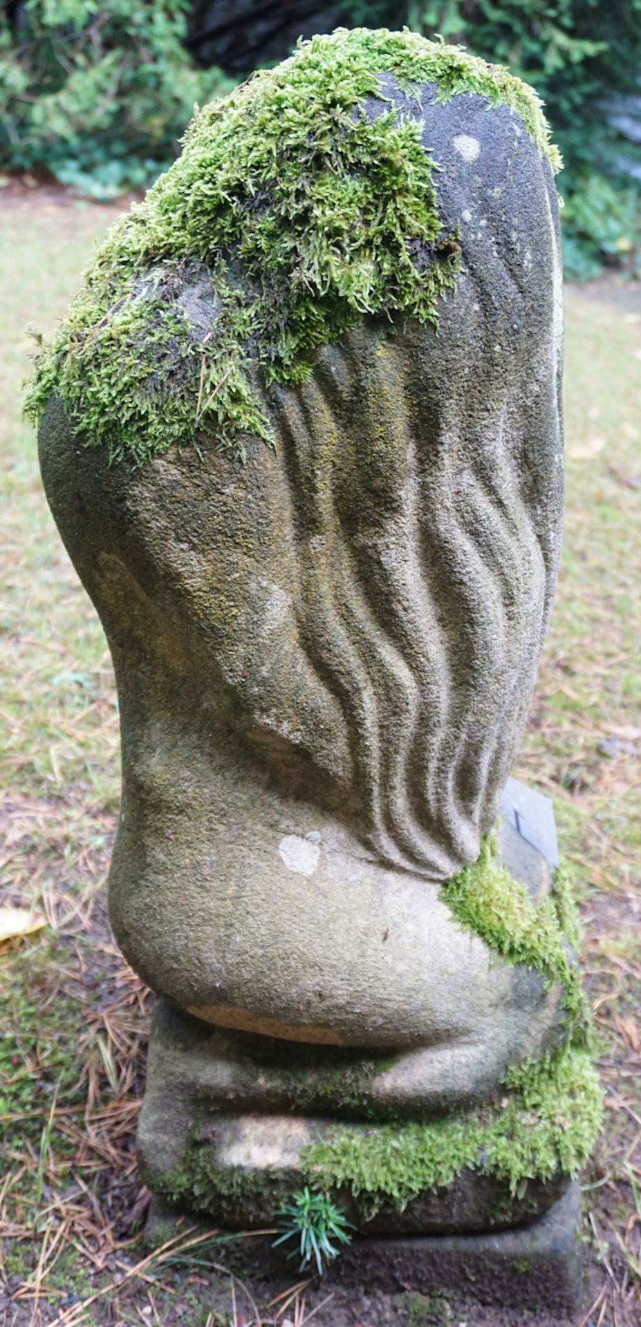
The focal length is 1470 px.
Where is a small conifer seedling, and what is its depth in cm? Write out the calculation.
Pixel: (313, 1227)
Edges: (301, 1189), (321, 1276)
Size in the image = √((321 − 301)² + (1276 − 1189)²) = 89 px
Actual size ≈ 5.3 cm
Distance from the camera = focal length × actual size / size in the image = 1470 × 5.3 / 89 = 87.5 cm
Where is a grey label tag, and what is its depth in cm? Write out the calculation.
Pixel: (531, 817)
Edges: (509, 779), (558, 864)
Size in the image = √((558 − 509)² + (864 − 779)²) = 98 px
Actual size ≈ 7.1 cm
Distance from the camera = focal length × actual size / size in the image = 1470 × 7.1 / 98 = 106.5 cm
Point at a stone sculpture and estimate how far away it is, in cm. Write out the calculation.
Pixel: (335, 633)
Edges: (316, 39), (362, 1227)
Size in the image = √((362 − 316)² + (1227 − 39)²) = 1189 px
Actual size ≈ 63.6 cm
Distance from the camera = focal length × actual size / size in the image = 1470 × 63.6 / 1189 = 78.6 cm
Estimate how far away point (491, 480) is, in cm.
77.6
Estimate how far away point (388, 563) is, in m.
0.770
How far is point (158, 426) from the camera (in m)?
0.721
